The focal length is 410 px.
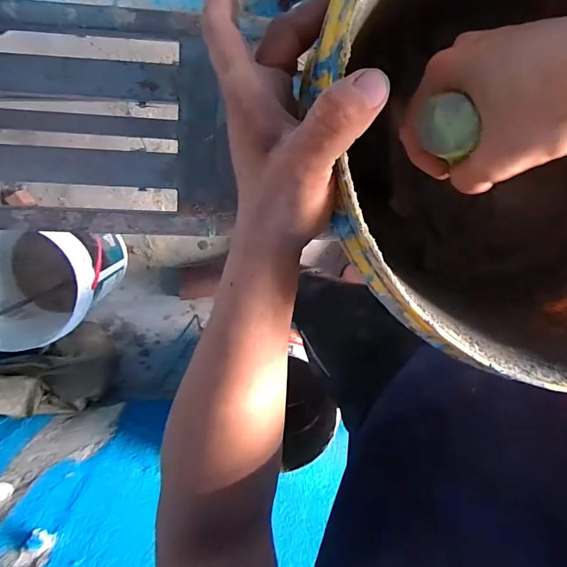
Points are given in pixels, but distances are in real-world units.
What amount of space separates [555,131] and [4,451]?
132.2 cm

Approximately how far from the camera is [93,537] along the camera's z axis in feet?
3.033

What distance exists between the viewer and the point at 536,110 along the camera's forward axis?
0.172 meters

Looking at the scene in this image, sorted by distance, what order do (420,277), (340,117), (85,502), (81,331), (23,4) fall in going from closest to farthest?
(340,117) → (420,277) → (23,4) → (85,502) → (81,331)

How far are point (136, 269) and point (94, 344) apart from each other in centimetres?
24.5

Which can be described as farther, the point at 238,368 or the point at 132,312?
the point at 132,312

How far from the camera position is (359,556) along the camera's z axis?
30.8 cm

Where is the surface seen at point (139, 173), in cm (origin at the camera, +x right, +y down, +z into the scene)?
(-18.3, -14.8, 52.8)

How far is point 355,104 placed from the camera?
6.53 inches

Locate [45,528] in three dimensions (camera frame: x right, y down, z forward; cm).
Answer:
(-45.3, 45.7, 92.9)

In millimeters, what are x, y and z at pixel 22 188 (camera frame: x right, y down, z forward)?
(-772, -300, 1263)

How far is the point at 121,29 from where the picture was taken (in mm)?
466

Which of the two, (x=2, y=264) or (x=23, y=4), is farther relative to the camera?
(x=2, y=264)

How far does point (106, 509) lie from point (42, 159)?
76.4 centimetres

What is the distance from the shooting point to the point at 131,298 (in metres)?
1.347

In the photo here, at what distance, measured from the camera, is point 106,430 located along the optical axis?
49.17 inches

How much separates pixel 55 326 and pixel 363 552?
3.337 ft

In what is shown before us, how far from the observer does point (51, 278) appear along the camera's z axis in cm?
119.5

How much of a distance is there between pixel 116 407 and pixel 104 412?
3.1 cm

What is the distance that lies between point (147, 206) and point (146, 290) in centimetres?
27.5

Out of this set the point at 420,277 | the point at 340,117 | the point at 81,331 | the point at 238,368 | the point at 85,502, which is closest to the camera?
the point at 340,117

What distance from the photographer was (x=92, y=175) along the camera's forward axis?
550mm
